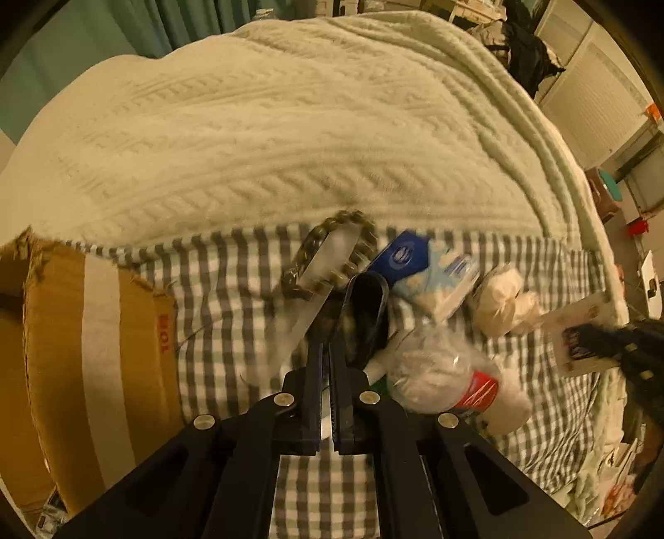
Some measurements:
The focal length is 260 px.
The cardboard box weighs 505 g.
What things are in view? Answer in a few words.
Cardboard box, checked cloth, pale blanket, plastic packages, braided loop, black gripper
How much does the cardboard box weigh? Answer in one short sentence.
The cardboard box weighs 505 g.
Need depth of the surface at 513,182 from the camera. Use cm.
21.1 cm
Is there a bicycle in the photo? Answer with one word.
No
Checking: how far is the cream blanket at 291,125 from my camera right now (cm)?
20.9 cm
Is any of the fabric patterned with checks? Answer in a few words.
Yes, one cloth is checked.
